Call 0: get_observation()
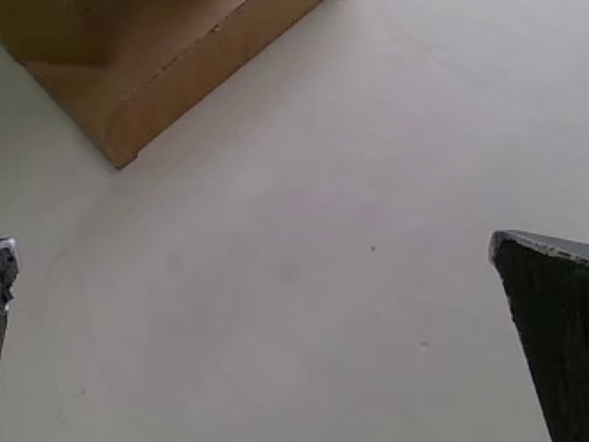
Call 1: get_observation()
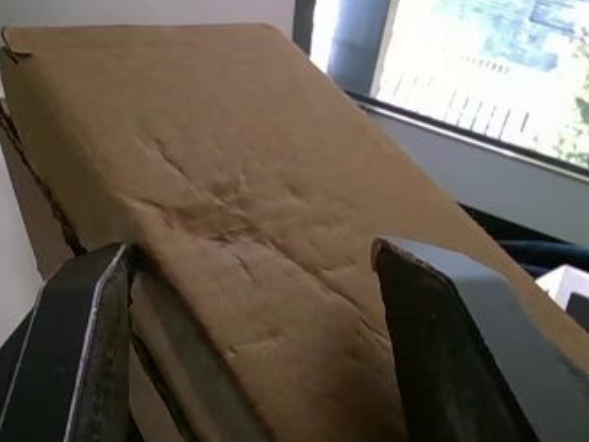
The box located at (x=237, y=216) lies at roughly 11.6 cm from the camera.
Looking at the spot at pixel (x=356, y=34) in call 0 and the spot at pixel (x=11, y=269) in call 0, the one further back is the spot at pixel (x=356, y=34) in call 0.
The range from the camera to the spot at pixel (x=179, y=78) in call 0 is 19.9 cm.
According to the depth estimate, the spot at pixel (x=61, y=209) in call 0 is 19.3 cm from the camera.
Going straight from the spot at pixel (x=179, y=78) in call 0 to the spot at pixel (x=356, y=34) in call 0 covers 5.3 cm.
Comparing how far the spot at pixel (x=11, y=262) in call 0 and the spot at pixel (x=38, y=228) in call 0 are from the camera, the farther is the spot at pixel (x=38, y=228) in call 0.
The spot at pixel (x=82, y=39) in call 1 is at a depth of 13.8 cm.
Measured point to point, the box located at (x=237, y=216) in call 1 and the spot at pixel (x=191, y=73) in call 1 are 4.2 cm apart.
